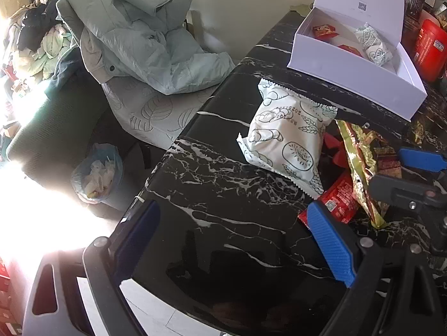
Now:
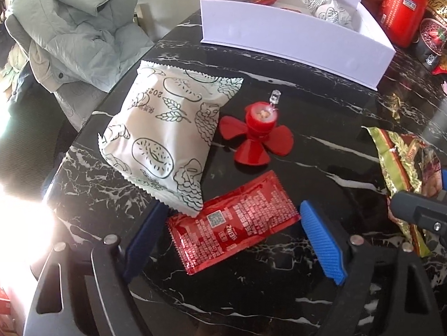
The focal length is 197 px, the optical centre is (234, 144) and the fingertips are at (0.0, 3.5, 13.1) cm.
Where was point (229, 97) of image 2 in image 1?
[331, 120]
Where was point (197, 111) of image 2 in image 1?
[320, 128]
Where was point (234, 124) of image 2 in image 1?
[331, 139]
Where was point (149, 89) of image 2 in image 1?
[291, 107]
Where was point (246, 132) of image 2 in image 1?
[338, 145]
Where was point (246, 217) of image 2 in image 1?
[346, 199]
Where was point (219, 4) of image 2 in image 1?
[307, 40]
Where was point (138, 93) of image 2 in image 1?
[277, 108]
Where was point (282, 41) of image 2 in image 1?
[351, 79]
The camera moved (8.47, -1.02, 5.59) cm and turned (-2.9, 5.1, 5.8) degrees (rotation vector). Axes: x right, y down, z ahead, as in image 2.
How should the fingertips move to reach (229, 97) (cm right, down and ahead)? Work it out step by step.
In image 1: (331, 120)
Lens distortion: too large to triangulate
Depth by eye: about 13.8 cm
Right of the camera = (x - centre x) * depth / focal length = (229 - 234) * 13.8 / 197 = -0.4 cm
Down from the camera = (y - centre y) * depth / focal length = (97 - 144) * 13.8 / 197 = -3.3 cm
Offset = (right, down, depth) - fingertips = (-0.4, -3.3, 13.8) - (0.0, 3.5, 13.1) = (-0.4, -6.8, 0.7) cm
If I closed now, would that point be between the fingertips? no
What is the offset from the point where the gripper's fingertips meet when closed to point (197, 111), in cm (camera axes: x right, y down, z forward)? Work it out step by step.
In image 1: (320, 128)
Lens distortion: too large to triangulate
Depth by eye: about 11.9 cm
Right of the camera = (x - centre x) * depth / focal length = (197 - 234) * 11.9 / 197 = -2.2 cm
Down from the camera = (y - centre y) * depth / focal length = (111 - 144) * 11.9 / 197 = -2.0 cm
Offset = (right, down, depth) - fingertips = (-2.2, -2.0, 11.9) - (0.0, 3.5, 13.1) = (-2.2, -5.5, -1.2) cm
If I closed now, would that point be between the fingertips? no
